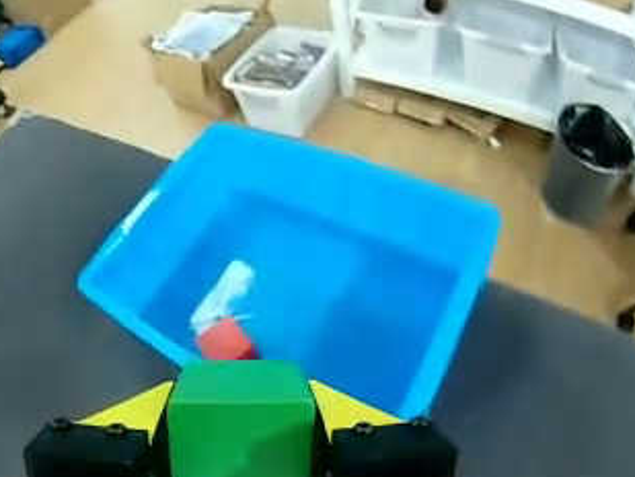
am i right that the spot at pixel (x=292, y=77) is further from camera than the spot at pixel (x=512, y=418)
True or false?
True

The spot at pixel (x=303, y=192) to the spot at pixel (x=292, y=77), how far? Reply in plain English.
The actual distance between the spot at pixel (x=303, y=192) and the spot at pixel (x=292, y=77) is close to 124.4 centimetres.

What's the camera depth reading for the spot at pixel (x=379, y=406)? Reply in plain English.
The z-distance from the camera to the spot at pixel (x=379, y=406) is 25.9 centimetres.

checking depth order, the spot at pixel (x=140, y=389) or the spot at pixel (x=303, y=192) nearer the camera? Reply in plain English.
Looking at the spot at pixel (x=140, y=389) and the spot at pixel (x=303, y=192), the camera sits closer to the spot at pixel (x=140, y=389).

